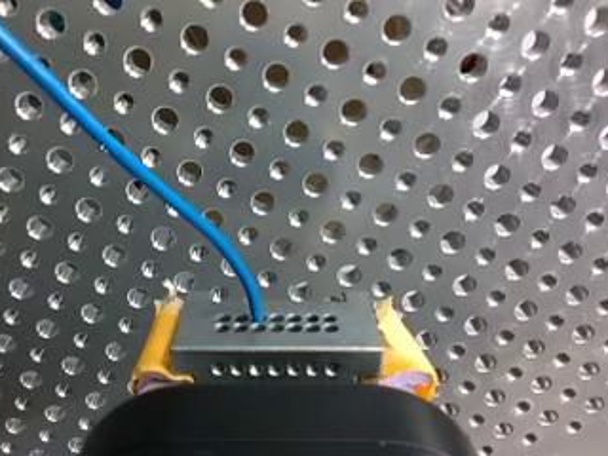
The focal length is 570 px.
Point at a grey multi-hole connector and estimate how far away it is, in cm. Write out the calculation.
Location: (314, 344)
Edges: (177, 337), (379, 337)
Apparent size = 379 - 177 = 202 px
Real size ≈ 3.9 cm
Depth = focal length · real size / apparent size = 570 · 3.9 / 202 = 11.0 cm
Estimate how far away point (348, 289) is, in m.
0.224
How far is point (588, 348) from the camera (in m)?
0.238
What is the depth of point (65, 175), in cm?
20.2
